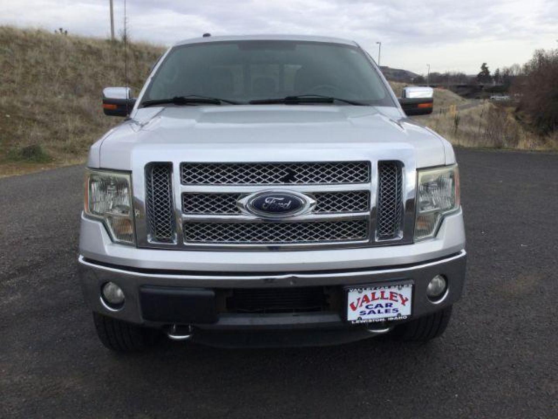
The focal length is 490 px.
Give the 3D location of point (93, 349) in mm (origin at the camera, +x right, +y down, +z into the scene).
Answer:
(-1082, 813, 2832)

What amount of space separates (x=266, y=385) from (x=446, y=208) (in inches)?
49.7

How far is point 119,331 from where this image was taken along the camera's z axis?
2.55m

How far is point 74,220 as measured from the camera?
5.69 metres

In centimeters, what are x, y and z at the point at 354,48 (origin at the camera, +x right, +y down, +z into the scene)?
(62, -131, 396)

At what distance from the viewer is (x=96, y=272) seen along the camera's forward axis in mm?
2193

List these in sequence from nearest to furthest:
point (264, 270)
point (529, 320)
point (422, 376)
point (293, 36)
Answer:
point (264, 270) < point (422, 376) < point (529, 320) < point (293, 36)

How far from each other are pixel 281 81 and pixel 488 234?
3.08 m

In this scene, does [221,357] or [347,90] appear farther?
[347,90]

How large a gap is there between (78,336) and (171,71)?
1964mm

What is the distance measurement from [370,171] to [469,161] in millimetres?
10126

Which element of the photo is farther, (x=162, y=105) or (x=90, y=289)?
(x=162, y=105)

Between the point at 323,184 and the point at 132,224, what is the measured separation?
866 mm

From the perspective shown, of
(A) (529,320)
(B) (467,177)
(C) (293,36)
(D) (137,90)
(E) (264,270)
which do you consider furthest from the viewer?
(D) (137,90)

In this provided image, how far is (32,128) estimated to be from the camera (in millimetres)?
15523

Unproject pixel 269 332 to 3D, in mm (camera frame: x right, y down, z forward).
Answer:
(-43, 555, 2201)

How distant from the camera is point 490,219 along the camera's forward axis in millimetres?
5926

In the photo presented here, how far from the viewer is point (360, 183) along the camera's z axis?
212cm

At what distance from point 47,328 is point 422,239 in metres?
2.36

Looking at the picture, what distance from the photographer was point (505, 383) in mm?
2486

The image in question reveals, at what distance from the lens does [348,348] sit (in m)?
2.86

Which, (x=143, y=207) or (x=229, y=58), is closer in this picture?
(x=143, y=207)

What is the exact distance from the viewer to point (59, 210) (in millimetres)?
6227
